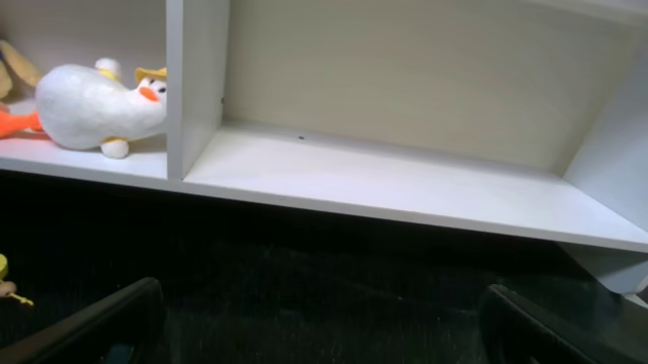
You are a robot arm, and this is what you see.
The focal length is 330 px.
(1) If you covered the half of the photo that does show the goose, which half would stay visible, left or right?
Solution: right
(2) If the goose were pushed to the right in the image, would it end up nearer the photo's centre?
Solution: yes
